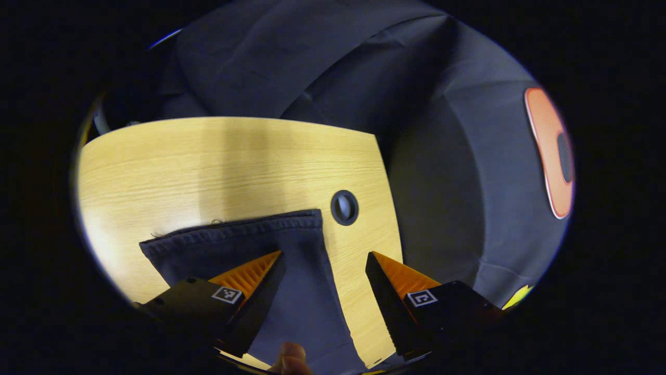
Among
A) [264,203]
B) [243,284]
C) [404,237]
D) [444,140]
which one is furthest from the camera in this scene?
[404,237]

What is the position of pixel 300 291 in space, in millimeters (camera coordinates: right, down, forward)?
(-39, 141, 169)

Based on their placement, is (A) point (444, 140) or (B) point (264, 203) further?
(A) point (444, 140)

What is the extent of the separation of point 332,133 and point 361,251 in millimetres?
237

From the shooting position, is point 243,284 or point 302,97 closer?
point 243,284

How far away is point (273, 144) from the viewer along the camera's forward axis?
19.9 centimetres

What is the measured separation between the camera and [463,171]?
0.215 meters

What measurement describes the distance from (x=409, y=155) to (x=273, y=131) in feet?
0.841

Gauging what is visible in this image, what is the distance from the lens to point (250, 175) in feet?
0.563

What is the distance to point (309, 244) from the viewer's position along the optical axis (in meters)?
0.194

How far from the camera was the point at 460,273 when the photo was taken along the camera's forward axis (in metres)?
0.225

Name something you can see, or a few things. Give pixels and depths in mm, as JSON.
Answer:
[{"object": "table", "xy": [208, 156], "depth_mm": 141}]

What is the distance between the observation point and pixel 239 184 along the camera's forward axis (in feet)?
0.532

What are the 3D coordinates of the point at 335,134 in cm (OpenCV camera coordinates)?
(0.6, -11.4, 28.1)

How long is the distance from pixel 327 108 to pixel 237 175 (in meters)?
0.367

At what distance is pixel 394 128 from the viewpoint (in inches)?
12.59

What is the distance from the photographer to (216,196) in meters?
0.142

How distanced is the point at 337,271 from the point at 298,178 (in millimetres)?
163
